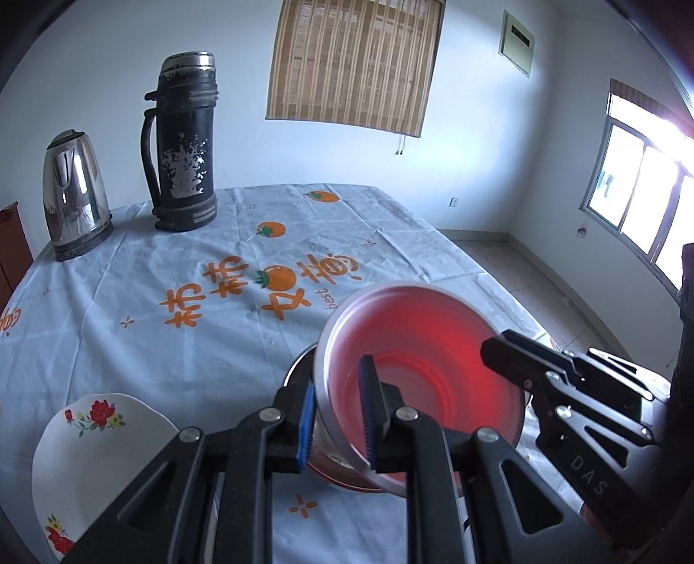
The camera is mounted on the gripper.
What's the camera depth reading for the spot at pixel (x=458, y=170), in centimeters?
Approx. 205.6 cm.
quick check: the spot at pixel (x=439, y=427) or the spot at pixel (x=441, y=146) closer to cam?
The spot at pixel (x=439, y=427).
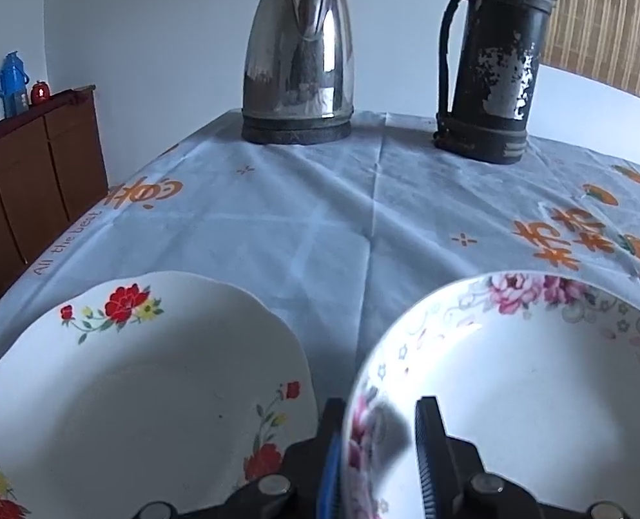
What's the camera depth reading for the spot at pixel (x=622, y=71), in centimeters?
Approx. 129.8 cm.
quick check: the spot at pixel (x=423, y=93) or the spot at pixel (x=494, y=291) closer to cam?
The spot at pixel (x=494, y=291).
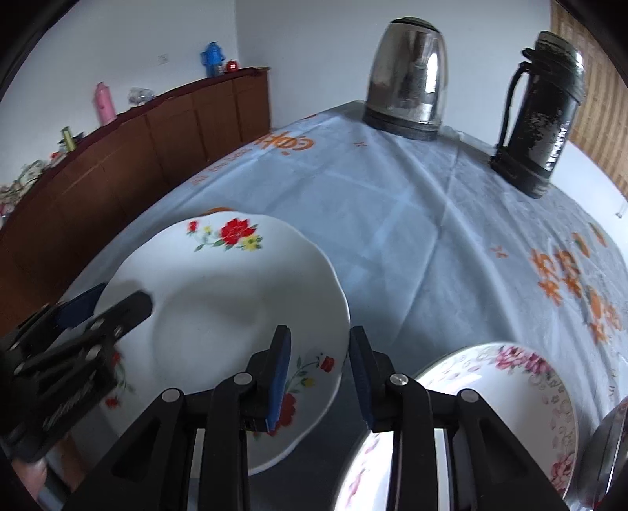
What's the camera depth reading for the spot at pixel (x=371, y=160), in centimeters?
Approx. 29.3 cm.
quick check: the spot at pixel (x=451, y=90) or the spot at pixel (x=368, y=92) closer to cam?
The spot at pixel (x=368, y=92).
